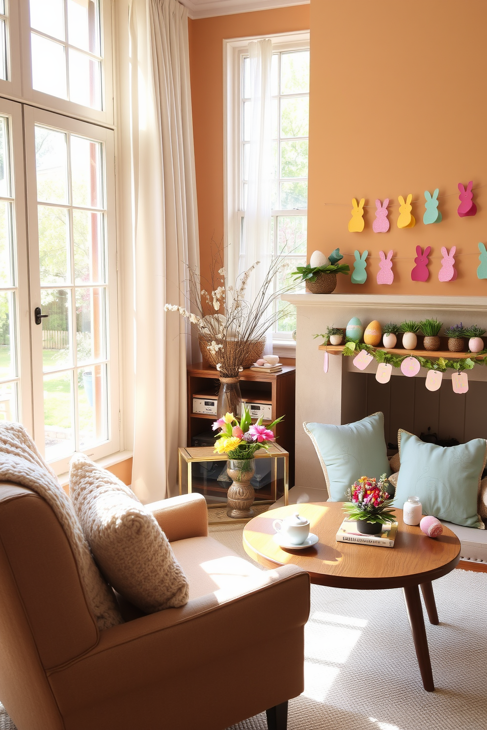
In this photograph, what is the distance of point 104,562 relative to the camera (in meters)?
1.54

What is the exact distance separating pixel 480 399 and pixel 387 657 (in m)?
1.79

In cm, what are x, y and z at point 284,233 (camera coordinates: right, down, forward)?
(27, -86, 411)

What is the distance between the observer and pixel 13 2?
9.34 feet

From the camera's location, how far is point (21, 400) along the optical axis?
9.90 feet

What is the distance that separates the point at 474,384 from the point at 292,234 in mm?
1475

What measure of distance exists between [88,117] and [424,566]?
279 centimetres

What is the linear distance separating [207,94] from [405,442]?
2.57 m

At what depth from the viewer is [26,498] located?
1335mm

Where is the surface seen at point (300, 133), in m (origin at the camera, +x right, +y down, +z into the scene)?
(0.36, -1.48, 4.01)

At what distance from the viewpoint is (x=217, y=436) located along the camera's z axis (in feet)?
11.6

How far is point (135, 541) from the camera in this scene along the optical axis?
1481 millimetres

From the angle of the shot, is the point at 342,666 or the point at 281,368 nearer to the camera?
the point at 342,666

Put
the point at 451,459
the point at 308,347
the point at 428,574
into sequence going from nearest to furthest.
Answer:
the point at 428,574 → the point at 451,459 → the point at 308,347

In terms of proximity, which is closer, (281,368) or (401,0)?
(401,0)

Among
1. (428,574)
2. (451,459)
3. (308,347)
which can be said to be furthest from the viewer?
(308,347)

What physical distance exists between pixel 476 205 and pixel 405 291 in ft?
1.80

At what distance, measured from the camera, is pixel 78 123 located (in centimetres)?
332

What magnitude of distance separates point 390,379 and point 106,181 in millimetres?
2030

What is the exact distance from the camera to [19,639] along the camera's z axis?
1.38m

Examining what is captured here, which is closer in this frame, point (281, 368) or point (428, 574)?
point (428, 574)

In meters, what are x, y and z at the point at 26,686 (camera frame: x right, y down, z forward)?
(-0.51, 0.75, 1.47)

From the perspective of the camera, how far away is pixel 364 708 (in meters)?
2.02
